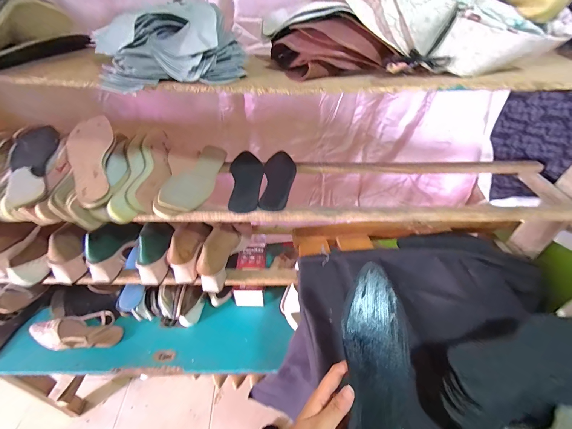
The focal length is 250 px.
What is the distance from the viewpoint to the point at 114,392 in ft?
3.895

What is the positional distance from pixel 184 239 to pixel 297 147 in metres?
0.528

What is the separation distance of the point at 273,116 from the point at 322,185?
1.157 ft

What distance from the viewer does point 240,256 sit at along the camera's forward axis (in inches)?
34.12

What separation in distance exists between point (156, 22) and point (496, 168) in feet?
2.564

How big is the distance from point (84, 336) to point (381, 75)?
40.09 inches

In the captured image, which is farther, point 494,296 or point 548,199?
point 548,199

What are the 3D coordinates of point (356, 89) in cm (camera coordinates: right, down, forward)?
(9.7, -17.1, 34.4)

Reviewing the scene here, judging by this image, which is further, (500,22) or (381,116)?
(381,116)

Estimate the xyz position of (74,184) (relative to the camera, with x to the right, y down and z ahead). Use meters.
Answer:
(-0.380, -0.053, 0.452)

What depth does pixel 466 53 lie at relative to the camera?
1.079ft

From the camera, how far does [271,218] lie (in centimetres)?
50.0

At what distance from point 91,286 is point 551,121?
144.4 centimetres

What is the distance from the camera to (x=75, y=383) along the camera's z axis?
98.7 cm

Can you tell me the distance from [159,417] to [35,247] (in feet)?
3.183

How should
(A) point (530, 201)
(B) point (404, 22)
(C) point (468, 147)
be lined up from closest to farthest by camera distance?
(B) point (404, 22), (A) point (530, 201), (C) point (468, 147)

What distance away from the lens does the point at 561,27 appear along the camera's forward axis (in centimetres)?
32.4

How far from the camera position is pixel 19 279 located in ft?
1.932

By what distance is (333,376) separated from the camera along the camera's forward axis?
30.1 cm

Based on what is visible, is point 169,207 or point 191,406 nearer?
point 169,207

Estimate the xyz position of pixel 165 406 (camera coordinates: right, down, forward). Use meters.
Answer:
(-0.547, 0.868, 1.138)

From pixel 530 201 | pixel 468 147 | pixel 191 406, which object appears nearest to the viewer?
pixel 530 201

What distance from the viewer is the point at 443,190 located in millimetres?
1000
